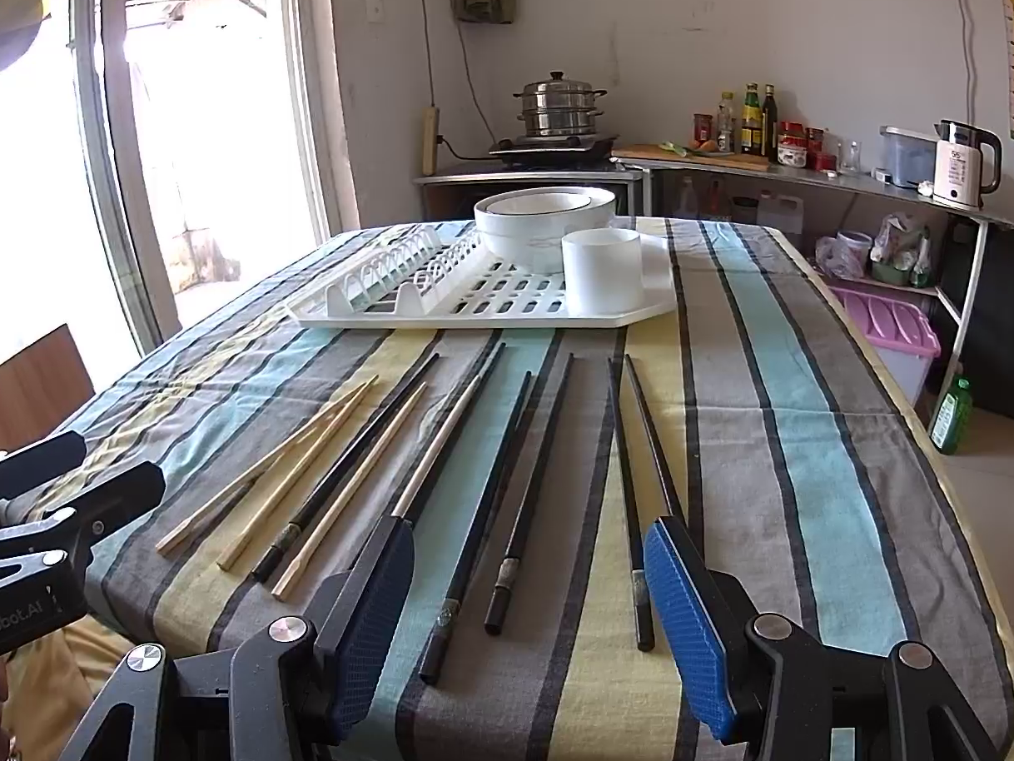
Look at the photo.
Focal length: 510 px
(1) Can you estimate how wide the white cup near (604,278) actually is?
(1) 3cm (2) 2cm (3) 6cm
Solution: (3) 6cm
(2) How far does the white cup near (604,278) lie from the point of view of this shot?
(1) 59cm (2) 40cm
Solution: (2) 40cm
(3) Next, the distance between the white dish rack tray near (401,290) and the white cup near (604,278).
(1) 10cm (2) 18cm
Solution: (2) 18cm
